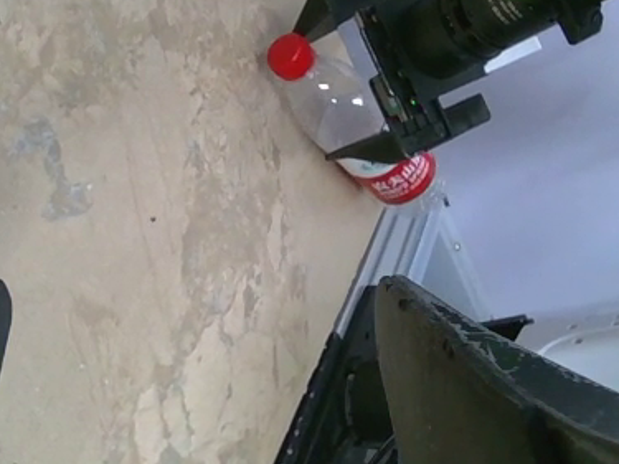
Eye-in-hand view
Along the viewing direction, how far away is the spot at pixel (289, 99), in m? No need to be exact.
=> Somewhere near 0.54 m.
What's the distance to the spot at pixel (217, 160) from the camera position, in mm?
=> About 477 mm from the camera.
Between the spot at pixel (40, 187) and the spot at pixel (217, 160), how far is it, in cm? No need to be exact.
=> approx 15 cm
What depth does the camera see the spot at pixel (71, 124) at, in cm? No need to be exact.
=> Depth: 37 cm.
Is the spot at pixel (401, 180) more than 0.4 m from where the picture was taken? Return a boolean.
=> true
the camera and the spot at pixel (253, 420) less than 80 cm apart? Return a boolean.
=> true
